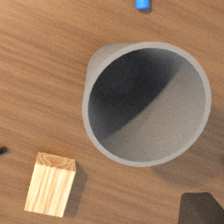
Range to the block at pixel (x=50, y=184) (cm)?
25.8 centimeters.
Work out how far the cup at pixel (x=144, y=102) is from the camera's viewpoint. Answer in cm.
23.2 centimeters.
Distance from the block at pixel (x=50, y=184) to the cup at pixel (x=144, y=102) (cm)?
11.1 centimeters.
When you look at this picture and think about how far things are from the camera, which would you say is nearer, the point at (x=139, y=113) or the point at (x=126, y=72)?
The point at (x=139, y=113).
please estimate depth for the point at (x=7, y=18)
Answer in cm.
23.4 centimeters.
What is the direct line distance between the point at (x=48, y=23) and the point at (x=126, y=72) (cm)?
7.9 centimeters.
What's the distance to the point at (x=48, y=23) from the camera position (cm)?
24.0 centimeters.
